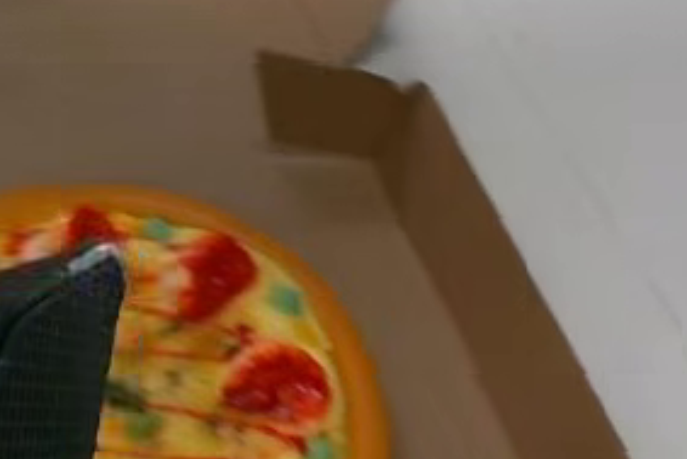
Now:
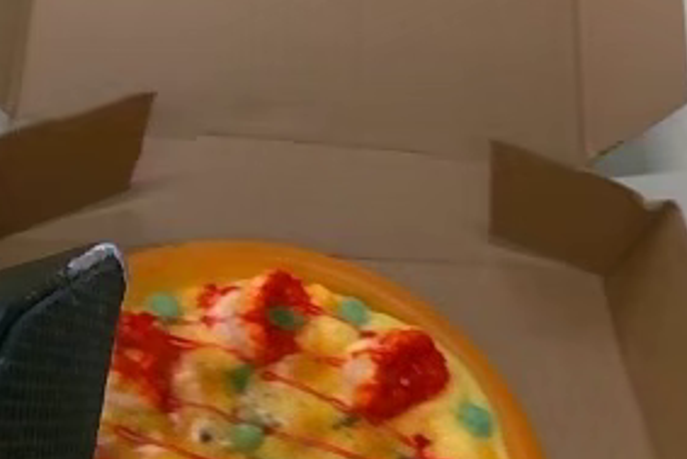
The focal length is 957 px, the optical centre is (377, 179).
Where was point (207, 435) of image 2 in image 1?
hidden
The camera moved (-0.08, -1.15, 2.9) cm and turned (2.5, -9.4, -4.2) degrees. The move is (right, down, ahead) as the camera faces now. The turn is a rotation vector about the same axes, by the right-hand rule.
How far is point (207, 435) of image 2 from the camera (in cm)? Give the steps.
In image 1: hidden, so can't triangulate
Depth ≈ 25.6 cm
